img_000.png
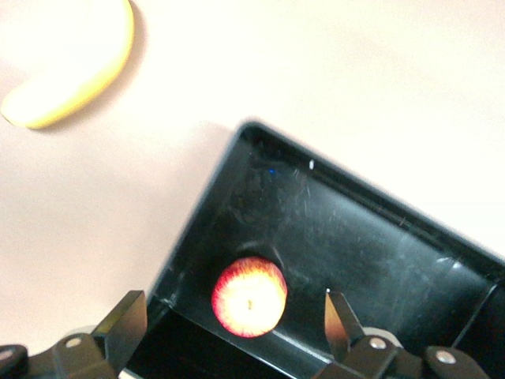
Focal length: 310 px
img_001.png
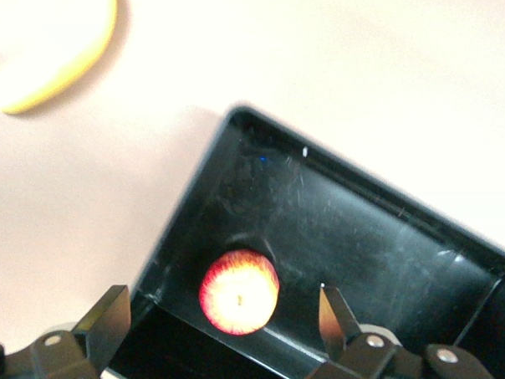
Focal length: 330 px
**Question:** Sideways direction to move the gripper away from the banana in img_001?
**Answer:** right

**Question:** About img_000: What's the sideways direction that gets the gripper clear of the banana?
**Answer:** right

